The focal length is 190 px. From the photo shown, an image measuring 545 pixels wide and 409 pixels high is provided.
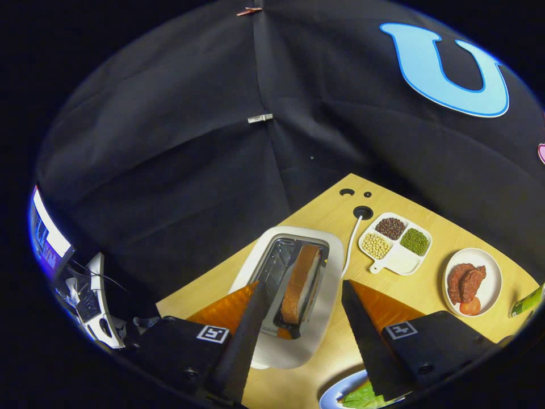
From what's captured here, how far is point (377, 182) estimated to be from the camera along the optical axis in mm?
569

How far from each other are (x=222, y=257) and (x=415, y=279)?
2.735 feet

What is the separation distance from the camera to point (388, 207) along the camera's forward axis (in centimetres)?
44.5

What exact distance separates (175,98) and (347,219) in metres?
0.705

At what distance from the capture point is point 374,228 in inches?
15.44

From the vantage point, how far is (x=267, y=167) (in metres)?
0.833

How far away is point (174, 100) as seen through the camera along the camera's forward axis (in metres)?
0.466

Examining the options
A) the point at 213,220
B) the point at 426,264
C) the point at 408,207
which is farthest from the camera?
the point at 213,220

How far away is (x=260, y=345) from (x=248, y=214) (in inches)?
29.58

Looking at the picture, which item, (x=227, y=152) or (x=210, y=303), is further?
(x=227, y=152)

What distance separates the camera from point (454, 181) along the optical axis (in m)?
0.312

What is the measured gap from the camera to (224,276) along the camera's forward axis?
399 millimetres

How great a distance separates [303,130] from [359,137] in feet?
0.808

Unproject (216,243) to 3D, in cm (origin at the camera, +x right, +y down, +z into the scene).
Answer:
(-27.2, 21.0, 84.4)

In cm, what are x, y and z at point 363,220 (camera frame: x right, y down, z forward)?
(23.0, 4.5, 43.4)

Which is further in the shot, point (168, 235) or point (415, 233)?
point (168, 235)

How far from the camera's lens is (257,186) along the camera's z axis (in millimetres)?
844

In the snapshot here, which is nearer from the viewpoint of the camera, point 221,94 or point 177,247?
point 221,94

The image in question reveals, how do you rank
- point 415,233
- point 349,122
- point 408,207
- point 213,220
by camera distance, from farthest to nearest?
point 213,220
point 349,122
point 408,207
point 415,233

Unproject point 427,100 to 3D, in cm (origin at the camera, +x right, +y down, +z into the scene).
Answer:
(34.8, -30.2, 25.6)

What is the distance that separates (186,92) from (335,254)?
69.6cm

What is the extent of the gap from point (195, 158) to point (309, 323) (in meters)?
0.674

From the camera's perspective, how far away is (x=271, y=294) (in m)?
0.195
